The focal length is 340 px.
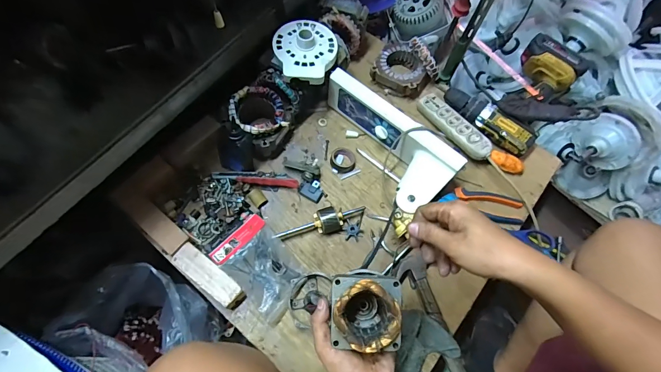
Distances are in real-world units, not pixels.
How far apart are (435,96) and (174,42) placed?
49.8 cm

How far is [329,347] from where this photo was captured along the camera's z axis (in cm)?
36.3

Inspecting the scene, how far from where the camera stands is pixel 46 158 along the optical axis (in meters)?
0.524

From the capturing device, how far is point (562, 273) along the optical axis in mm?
295

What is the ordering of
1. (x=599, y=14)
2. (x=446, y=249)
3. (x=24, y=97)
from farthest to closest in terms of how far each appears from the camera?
1. (x=599, y=14)
2. (x=24, y=97)
3. (x=446, y=249)

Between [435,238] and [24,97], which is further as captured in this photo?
[24,97]

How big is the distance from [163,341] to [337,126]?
0.501 metres

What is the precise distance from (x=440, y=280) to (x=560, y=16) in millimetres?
619

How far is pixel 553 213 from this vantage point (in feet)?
2.773

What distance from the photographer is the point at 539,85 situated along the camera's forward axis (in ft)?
2.198

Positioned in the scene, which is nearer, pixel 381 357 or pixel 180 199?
pixel 381 357

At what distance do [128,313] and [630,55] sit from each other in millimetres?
1212

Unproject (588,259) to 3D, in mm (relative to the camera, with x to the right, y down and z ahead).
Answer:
(384, 109, 502)

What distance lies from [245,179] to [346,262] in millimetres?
231

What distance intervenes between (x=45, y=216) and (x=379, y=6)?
0.792 metres

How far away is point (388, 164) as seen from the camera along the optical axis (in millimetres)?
676

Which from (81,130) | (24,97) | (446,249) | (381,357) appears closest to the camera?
(446,249)

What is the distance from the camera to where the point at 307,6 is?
29.01 inches

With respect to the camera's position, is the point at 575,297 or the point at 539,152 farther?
the point at 539,152

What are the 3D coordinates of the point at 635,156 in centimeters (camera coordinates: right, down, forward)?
(63.8, -6.1, 70.8)

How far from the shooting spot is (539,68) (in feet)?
2.174

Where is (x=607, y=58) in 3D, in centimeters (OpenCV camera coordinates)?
(60.7, -27.8, 74.0)

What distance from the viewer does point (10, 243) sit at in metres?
0.497
